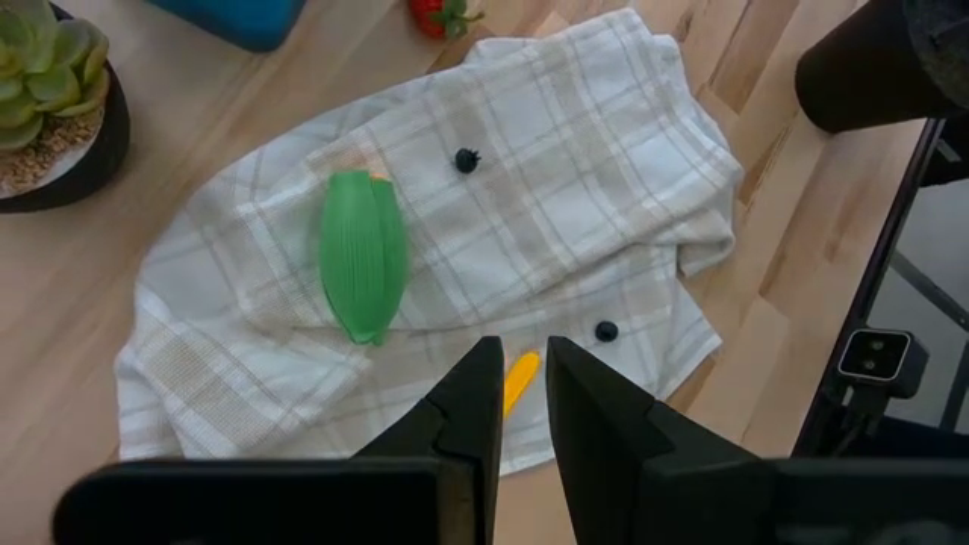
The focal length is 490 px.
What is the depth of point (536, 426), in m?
0.32
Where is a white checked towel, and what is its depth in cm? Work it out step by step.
Position in the image: (576, 167)
Edges: (136, 295), (736, 186)
Apparent size = √((736 - 136)² + (295 - 186)²) = 610 px
Physical size ≈ 38.3 cm
Depth = focal length · physical size / apparent size = 490 · 38.3 / 610 = 30.8 cm
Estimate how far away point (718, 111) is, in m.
0.40
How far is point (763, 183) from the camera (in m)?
0.41
